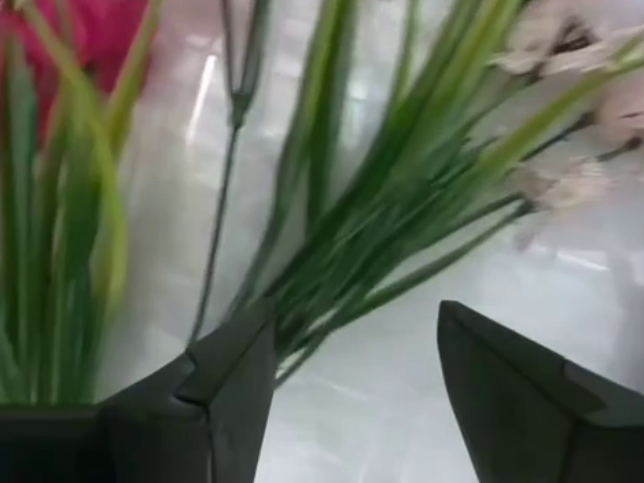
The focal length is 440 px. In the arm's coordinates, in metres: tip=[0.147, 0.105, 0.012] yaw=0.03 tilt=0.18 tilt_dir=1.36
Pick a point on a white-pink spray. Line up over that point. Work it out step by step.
White-pink spray: pixel (592, 91)
Spot straight below the gripper: (352, 289)
Error right in the picture ≈ 0.070 m
Error up in the picture ≈ 0.057 m
Picture right, in the arm's axes = (cos(yaw), sin(yaw)) = (cos(0.03), sin(0.03)) = (1.000, 0.030)
Picture up, in the arm's axes = (-sin(yaw), cos(yaw)) = (-0.030, 1.000)
Move = error right × picture right + error up × picture up = 0.070 × (1.000, 0.030) + 0.057 × (-0.030, 1.000) = (0.068, 0.059) m
Target = tip + move = (0.147, 0.105) + (0.068, 0.059) = (0.215, 0.164) m
Distance to move = √(0.068² + 0.059²) = 0.090 m
Already lined up (within 0.02 m)? 0.090 ≥ 0.02, so no
